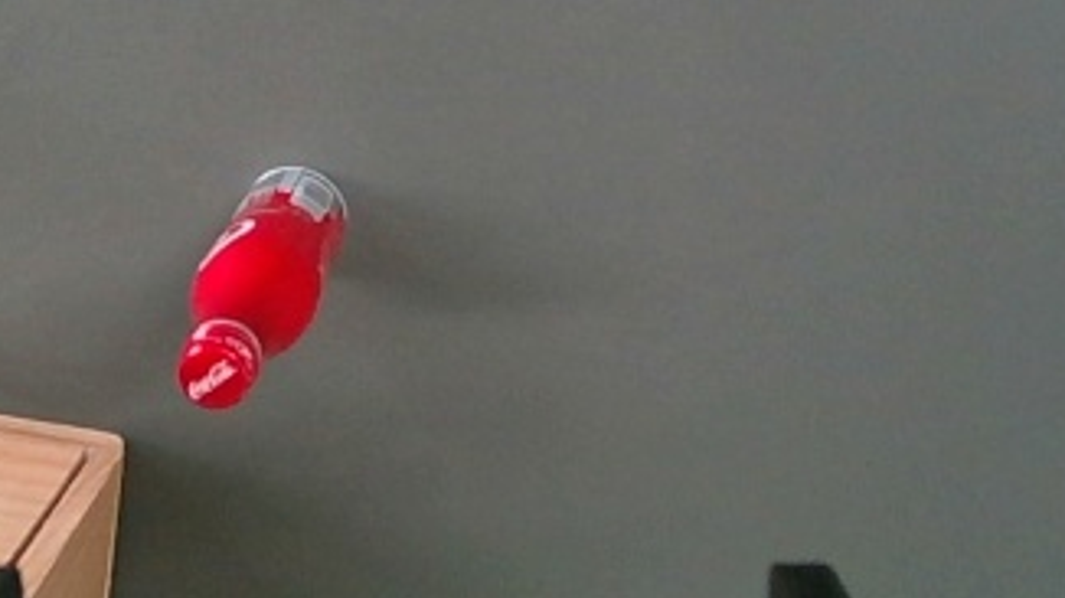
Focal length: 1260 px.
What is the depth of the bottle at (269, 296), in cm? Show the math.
Real size ≈ 5.1 cm
Opposite edges: (206, 254), (309, 323)
Size in the image = √((309 - 206)² + (323 - 254)²) = 124 px
Distance = focal length · real size / size in the image = 1260 · 5.1 / 124 = 51.8 cm
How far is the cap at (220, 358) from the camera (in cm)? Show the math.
Real size ≈ 3.0 cm
Opposite edges: (220, 321), (220, 406)
Size in the image = 406 - 321 = 85 px
Distance = focal length · real size / size in the image = 1260 · 3.0 / 85 = 44.5 cm
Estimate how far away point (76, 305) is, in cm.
64.5
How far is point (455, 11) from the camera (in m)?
0.61
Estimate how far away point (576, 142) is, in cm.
62.0
